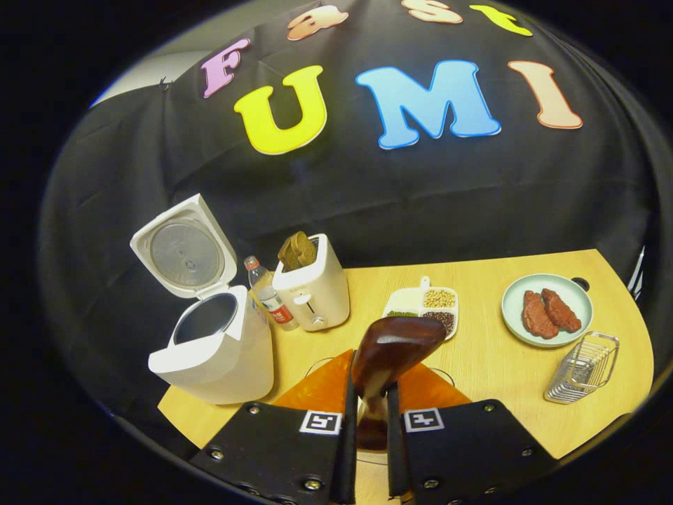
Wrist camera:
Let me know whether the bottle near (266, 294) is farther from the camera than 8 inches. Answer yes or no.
Yes.
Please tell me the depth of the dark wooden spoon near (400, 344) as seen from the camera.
2.7 inches.
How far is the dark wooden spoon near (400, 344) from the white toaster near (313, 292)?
14.6 inches.
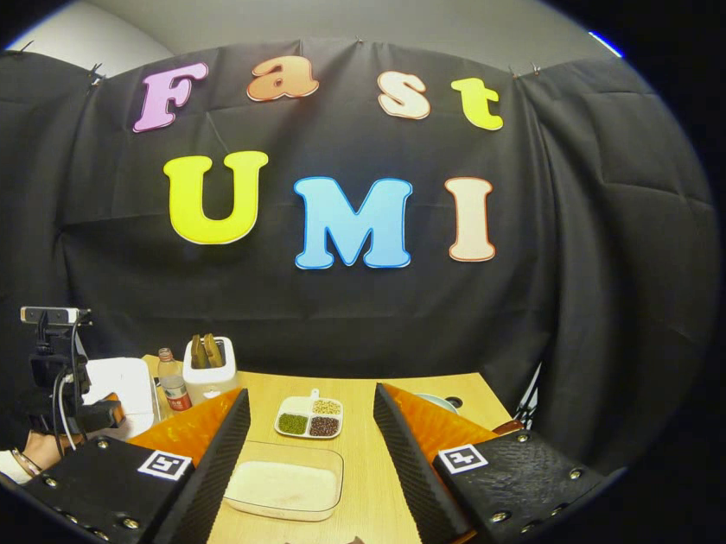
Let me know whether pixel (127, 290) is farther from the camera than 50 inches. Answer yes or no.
No.
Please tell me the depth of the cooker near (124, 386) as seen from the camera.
14.4 inches.
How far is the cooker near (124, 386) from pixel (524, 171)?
54.5 inches.
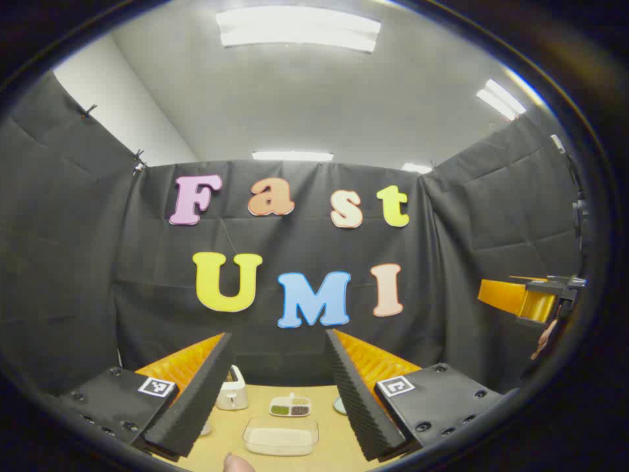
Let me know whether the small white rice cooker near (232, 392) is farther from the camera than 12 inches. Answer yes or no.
Yes.
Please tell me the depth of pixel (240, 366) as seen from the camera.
34.0 inches.
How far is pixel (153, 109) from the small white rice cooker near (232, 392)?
130.8 inches.
